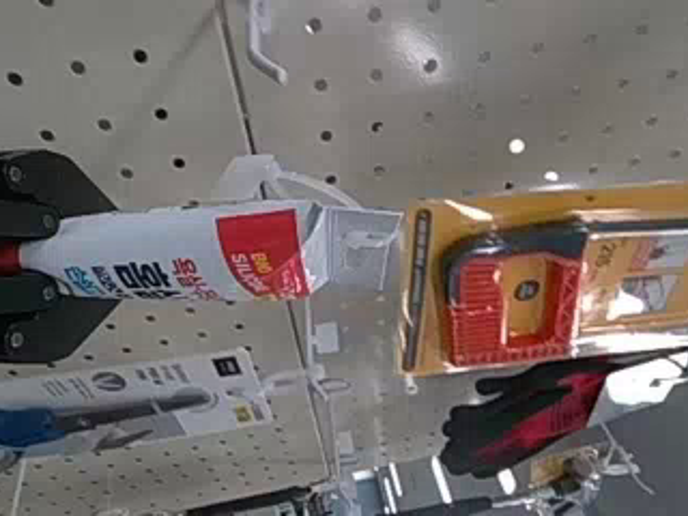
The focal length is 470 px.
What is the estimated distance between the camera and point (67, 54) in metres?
0.203

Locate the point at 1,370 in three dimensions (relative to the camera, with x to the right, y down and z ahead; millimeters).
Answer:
(-255, 84, 329)

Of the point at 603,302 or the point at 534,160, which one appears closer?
the point at 603,302

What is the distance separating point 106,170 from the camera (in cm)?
24.4

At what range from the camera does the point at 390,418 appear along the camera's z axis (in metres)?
0.511

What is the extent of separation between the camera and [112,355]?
34.3 cm

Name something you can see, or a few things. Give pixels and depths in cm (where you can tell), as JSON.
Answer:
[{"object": "orange pack", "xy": [568, 280], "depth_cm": 25.2}, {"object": "white peg hook", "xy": [267, 185]}, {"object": "red glue tube", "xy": [181, 254]}]

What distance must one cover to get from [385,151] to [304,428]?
1.083ft

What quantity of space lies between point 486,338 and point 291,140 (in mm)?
154

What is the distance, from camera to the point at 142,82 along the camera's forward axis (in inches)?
8.60

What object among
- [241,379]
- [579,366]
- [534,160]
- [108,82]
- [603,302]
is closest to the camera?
[108,82]

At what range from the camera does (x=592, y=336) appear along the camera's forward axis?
28.4 centimetres

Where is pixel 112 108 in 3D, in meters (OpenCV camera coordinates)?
(-0.114, -0.074, 0.223)

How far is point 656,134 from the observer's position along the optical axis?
0.310m

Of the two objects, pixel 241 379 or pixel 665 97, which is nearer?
pixel 241 379

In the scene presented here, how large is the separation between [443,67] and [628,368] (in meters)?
0.312

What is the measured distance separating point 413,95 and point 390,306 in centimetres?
17.3

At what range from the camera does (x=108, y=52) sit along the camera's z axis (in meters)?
0.206
